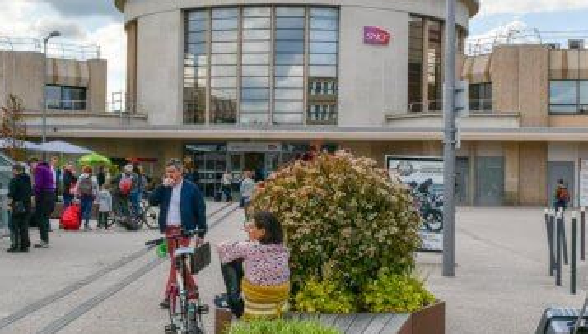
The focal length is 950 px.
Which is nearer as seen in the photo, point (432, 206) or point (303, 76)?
point (432, 206)

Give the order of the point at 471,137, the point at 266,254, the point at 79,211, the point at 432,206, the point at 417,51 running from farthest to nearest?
the point at 417,51 → the point at 471,137 → the point at 79,211 → the point at 432,206 → the point at 266,254

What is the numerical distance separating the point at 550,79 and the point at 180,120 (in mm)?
20859

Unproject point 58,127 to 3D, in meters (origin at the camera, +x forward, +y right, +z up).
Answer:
(52.36, -13.09, 2.20)

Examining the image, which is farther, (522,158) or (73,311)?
(522,158)

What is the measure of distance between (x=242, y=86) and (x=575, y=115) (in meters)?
18.1

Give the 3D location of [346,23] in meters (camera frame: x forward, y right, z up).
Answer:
(53.58, 3.00, 8.16)

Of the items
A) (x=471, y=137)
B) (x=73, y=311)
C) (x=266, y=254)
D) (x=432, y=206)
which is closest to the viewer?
(x=266, y=254)

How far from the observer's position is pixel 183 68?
54.7m

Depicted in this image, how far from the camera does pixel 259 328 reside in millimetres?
5239

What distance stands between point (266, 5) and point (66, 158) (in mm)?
14338

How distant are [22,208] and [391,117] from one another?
3780cm

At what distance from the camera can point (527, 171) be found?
47.6 metres

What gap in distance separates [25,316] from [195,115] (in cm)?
4512

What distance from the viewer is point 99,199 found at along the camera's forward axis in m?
25.0

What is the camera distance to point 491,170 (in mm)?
47848

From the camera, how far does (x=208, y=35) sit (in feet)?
179

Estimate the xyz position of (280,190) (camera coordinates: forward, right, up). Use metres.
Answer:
(8.15, -0.11, -0.19)

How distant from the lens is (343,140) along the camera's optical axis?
51502 millimetres

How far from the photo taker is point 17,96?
55434 millimetres

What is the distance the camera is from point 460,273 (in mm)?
14998

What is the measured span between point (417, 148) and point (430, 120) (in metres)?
3.34

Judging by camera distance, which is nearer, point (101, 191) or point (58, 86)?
point (101, 191)
